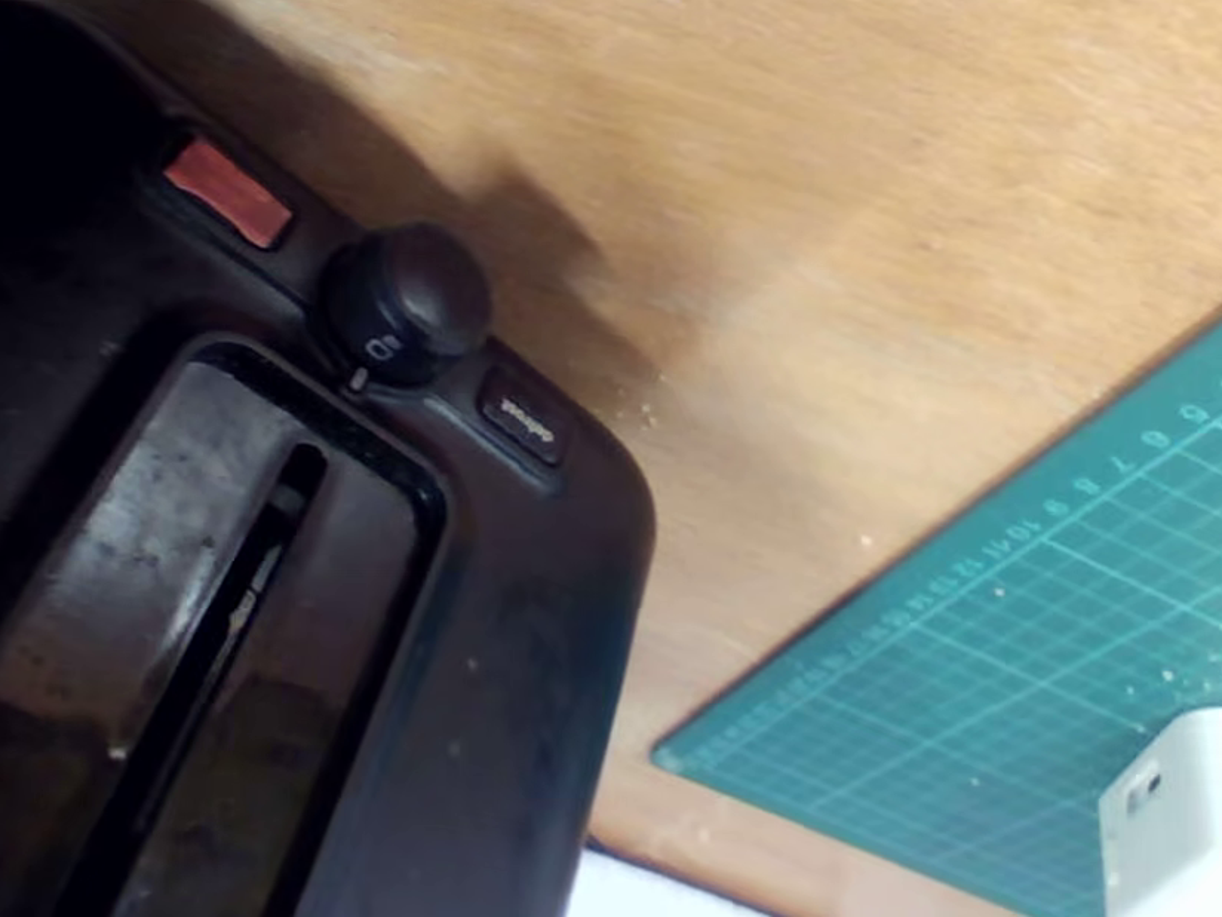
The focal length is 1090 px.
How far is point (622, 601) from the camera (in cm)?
31.6
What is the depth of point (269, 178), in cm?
27.8
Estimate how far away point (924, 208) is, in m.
0.30
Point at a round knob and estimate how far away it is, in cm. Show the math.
Location: (408, 291)
Opposite edges: (344, 344), (472, 258)
Apparent size = √((472 - 344)² + (344 - 258)²) = 154 px
True size ≈ 3.9 cm
Distance from the camera = focal length × true size / apparent size = 1090 × 3.9 / 154 = 27.6 cm
